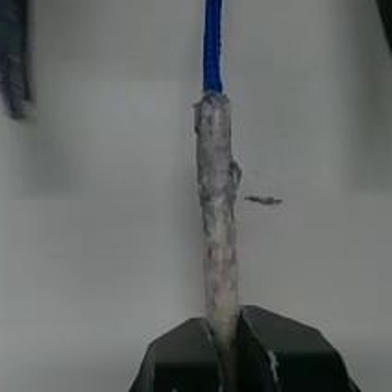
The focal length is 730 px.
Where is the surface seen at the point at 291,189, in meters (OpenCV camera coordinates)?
(0.016, -0.001, 0.125)

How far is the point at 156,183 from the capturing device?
12.1 cm

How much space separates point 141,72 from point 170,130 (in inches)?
0.46

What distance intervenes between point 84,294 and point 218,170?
0.094 feet

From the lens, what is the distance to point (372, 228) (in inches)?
4.91

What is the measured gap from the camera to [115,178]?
0.395 feet

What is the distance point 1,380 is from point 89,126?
1.74 inches

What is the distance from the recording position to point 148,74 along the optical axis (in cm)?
12.8

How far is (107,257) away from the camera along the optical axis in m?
0.115

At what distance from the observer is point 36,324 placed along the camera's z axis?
111mm

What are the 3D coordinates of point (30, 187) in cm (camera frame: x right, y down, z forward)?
(-2.7, -0.1, 11.8)

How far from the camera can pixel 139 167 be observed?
12.2cm

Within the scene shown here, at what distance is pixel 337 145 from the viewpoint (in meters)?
0.129

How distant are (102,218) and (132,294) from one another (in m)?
0.014

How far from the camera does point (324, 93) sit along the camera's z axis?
0.435ft

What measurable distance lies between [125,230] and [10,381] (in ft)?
0.098

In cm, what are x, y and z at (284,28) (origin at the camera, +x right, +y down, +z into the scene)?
(1.6, -3.0, 13.6)
